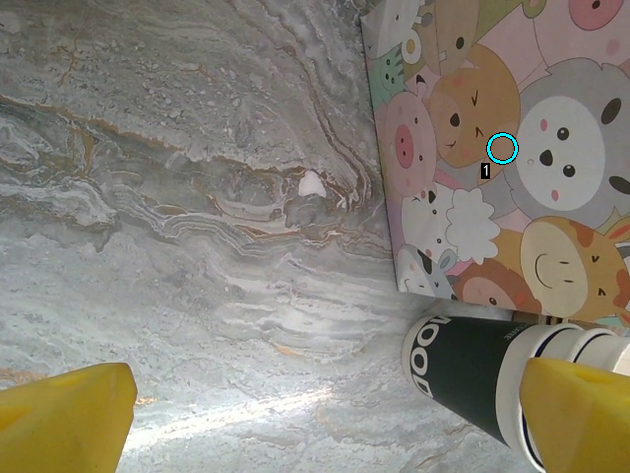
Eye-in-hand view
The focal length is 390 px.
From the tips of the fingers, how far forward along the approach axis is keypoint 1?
5.0 inches
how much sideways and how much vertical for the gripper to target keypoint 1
right 3.5 inches / up 1.1 inches
